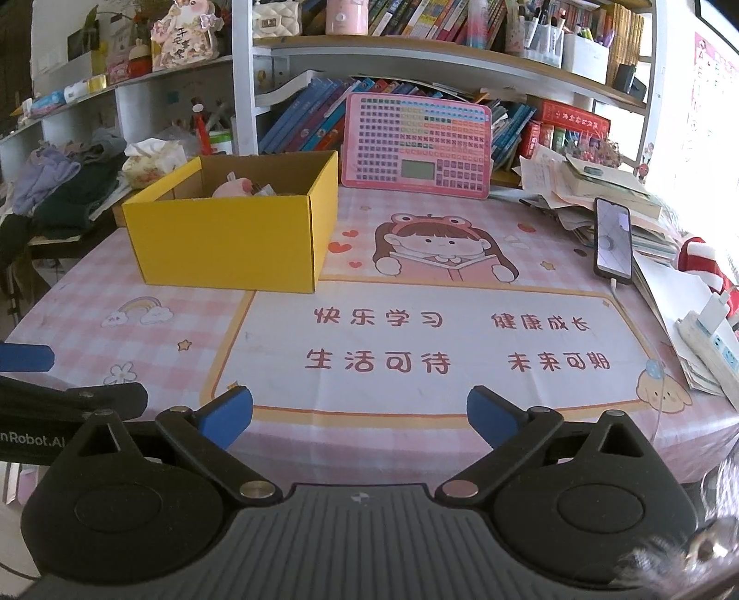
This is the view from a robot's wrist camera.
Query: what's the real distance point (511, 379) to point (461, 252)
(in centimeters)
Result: 24.1 centimeters
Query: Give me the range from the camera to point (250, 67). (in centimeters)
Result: 56.4 centimeters
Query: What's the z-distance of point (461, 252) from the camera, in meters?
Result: 0.488 meters
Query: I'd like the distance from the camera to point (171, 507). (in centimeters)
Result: 4.7 centimeters
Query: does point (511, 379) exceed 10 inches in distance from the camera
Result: yes
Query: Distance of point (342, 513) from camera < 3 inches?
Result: yes
